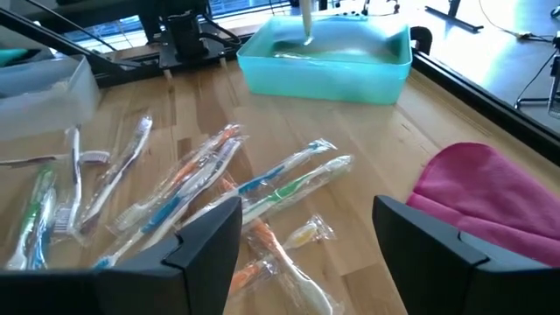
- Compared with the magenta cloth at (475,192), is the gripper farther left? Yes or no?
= yes
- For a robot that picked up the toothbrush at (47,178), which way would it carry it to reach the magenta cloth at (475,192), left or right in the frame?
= right
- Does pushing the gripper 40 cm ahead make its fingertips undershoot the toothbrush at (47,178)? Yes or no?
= no
